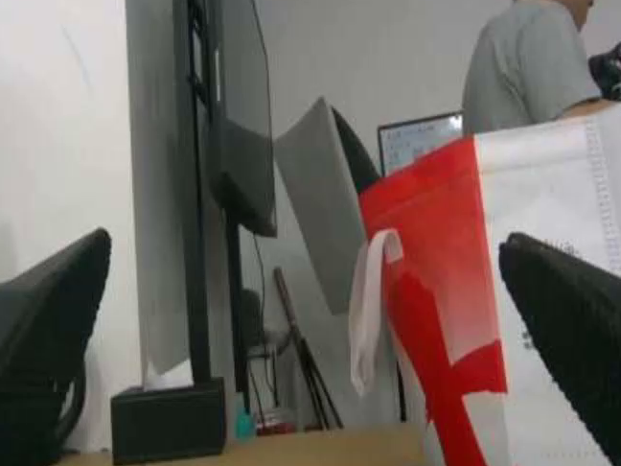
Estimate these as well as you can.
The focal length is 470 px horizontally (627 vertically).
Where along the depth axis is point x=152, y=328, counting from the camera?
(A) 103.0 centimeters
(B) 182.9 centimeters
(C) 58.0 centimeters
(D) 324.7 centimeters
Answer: A
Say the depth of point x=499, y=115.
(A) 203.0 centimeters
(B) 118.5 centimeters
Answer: B
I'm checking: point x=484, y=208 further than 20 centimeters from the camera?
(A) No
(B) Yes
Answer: B
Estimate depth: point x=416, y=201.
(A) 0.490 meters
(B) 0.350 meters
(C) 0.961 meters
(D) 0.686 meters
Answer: B
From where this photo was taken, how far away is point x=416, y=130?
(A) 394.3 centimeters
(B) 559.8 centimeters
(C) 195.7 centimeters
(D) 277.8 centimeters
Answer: D
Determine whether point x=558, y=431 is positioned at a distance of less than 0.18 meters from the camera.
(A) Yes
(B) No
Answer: B
